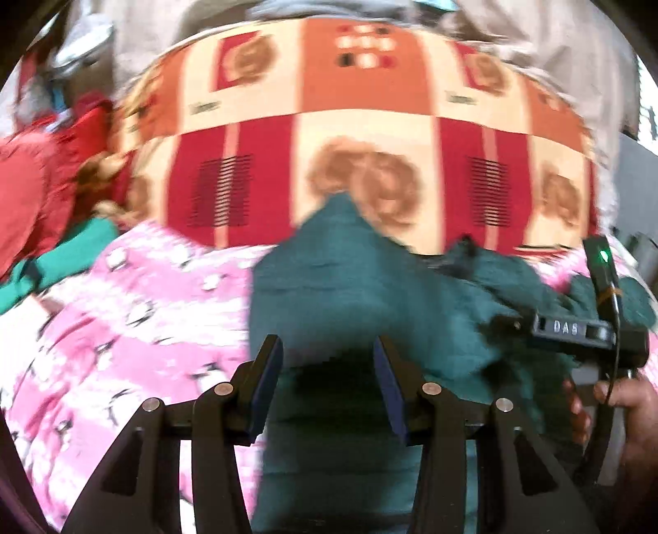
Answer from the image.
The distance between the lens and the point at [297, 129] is 39 centimeters.
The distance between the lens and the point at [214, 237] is 41 centimeters.
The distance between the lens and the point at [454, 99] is 36 centimeters.
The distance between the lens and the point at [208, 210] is 41 centimeters.
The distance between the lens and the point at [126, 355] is 23 centimeters.
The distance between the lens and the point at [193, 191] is 40 centimeters.
